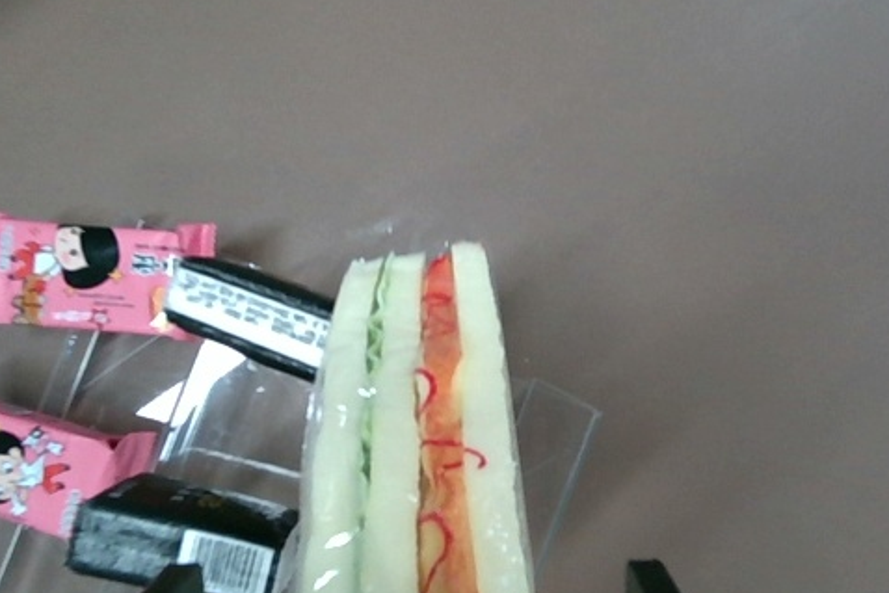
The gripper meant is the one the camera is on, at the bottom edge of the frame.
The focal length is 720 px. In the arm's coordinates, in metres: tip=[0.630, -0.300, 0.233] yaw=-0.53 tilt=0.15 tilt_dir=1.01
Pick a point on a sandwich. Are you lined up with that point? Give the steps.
Sandwich: pixel (413, 510)
Spot straight below the gripper: (424, 561)
Error right in the image ≈ -0.004 m
Error up in the image ≈ 0.008 m
Image right, in the arm's axes = (cos(yaw), sin(yaw)) = (cos(-0.53), sin(-0.53)) = (0.863, -0.506)
Image up, in the arm's axes = (-sin(yaw), cos(yaw)) = (0.506, 0.863)
Move = error right × image right + error up × image up = -0.004 × (0.863, -0.506) + 0.008 × (0.506, 0.863) = (0.001, 0.009) m
Target = tip + move = (0.630, -0.300) + (0.001, 0.009) = (0.631, -0.291) m
Distance to move = √(0.001² + 0.009²) = 0.009 m
Lined up (within 0.02 m)? 0.009 < 0.02, so yes
